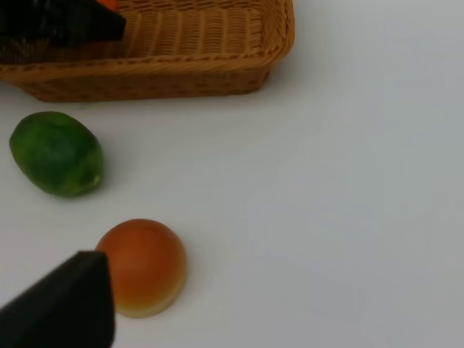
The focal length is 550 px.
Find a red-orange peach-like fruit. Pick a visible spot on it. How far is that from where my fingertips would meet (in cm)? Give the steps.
Where the fingertips would meet: pixel (303, 269), depth ≈ 12.0 cm
Red-orange peach-like fruit: pixel (142, 266), depth ≈ 37.5 cm
Ahead = object depth - fingertip depth = 37.5 - 12.0 = 25.5 cm
Right of the fingertips ≈ -10.3 cm
Down from the fingertips ≈ 6.0 cm
Straight-line distance = √(ahead² + right² + down²) = √(25.5² + (-10.3)² + 6.0²) = 28.1 cm
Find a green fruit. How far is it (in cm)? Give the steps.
Location: (55, 154)
Opposite edges: (23, 119), (94, 189)
Apparent size = √((94 - 23)² + (189 - 119)²) = 100 px
True size ≈ 8.2 cm
Distance = focal length · true size / apparent size = 550 · 8.2 / 100 = 45.1 cm
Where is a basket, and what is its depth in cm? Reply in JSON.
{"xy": [209, 23], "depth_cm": 64.0}
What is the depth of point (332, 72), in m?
0.575
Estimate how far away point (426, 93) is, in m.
0.551
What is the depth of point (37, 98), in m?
0.545
